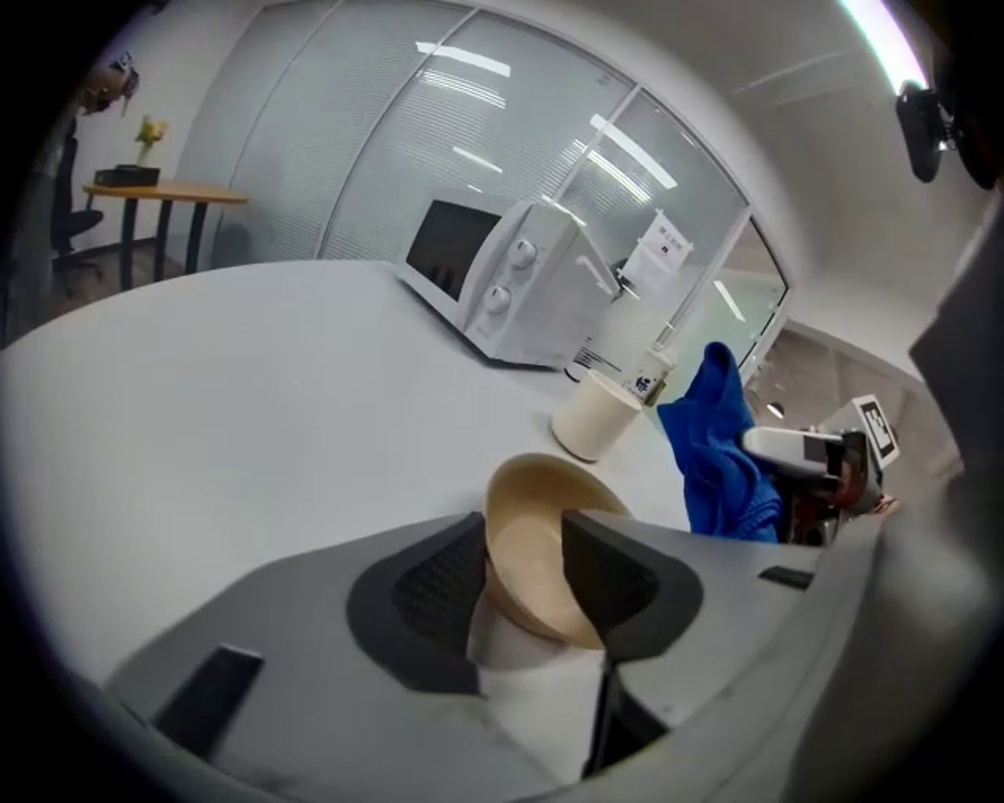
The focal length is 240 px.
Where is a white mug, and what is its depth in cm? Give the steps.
Pixel: (590, 422)
Endpoints: (570, 399), (618, 437)
Apparent size = √((618 - 570)² + (437 - 399)²) = 61 px
True size ≈ 7.2 cm
Distance = focal length · true size / apparent size = 240 · 7.2 / 61 = 28.3 cm
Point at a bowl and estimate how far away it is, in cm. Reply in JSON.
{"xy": [538, 502], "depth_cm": 16.7}
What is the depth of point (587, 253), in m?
0.329
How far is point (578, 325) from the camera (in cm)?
46.1
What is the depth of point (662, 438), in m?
0.571
